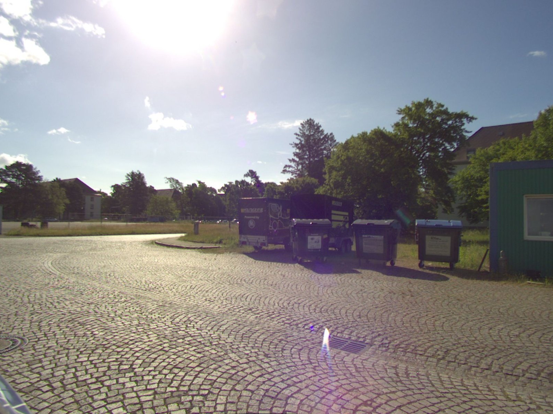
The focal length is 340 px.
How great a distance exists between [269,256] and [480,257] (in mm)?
7395

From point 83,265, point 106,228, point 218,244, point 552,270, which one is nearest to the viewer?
point 552,270

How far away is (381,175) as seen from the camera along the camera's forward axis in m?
31.9

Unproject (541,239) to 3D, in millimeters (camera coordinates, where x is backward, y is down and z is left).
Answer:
(-9053, 814, -6753)

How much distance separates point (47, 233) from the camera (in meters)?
29.9

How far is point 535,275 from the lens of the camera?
868cm

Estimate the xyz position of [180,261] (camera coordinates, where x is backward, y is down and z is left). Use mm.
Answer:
(-11574, 1803, 3253)

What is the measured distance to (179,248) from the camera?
17711mm

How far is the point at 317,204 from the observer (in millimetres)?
13584

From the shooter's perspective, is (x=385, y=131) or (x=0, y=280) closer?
(x=0, y=280)

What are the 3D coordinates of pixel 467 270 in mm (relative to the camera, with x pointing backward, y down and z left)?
(-9890, 1749, -5353)

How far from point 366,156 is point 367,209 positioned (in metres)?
5.45

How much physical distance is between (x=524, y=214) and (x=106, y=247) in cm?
1800

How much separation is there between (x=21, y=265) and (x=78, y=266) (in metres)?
1.69

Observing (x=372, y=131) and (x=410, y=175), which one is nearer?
(x=372, y=131)

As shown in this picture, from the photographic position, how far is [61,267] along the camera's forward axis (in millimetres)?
10167

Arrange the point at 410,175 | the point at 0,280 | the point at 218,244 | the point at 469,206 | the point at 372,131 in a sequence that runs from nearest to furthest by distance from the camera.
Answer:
the point at 0,280, the point at 218,244, the point at 372,131, the point at 410,175, the point at 469,206

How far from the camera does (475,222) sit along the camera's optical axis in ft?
162

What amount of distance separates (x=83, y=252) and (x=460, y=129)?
30977 millimetres

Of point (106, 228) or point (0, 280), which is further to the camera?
point (106, 228)

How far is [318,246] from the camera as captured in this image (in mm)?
11254

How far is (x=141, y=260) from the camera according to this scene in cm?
1193

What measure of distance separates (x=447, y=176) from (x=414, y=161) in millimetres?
3859
